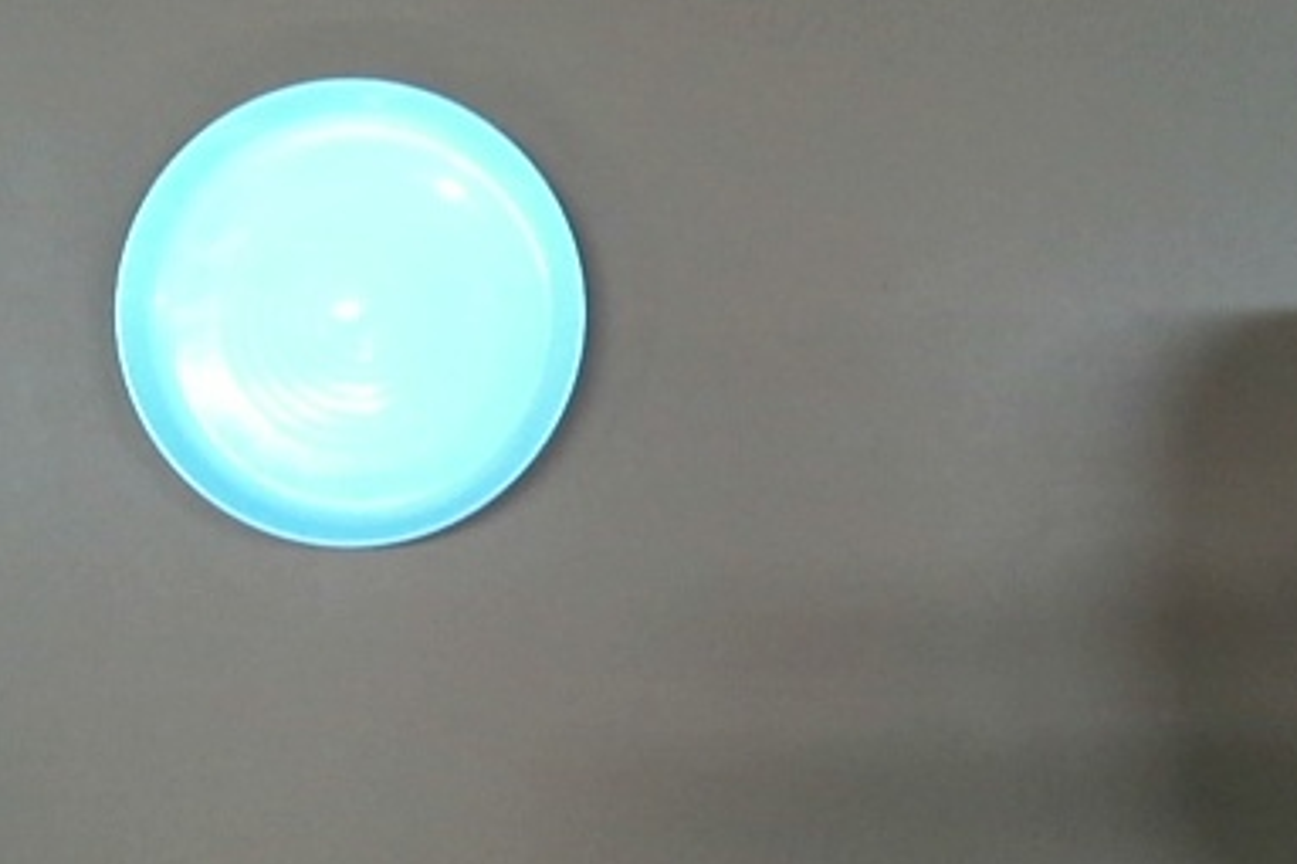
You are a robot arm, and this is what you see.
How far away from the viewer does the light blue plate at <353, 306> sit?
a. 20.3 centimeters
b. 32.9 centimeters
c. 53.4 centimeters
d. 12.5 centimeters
c. 53.4 centimeters
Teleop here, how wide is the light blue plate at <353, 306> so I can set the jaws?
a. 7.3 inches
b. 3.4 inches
a. 7.3 inches
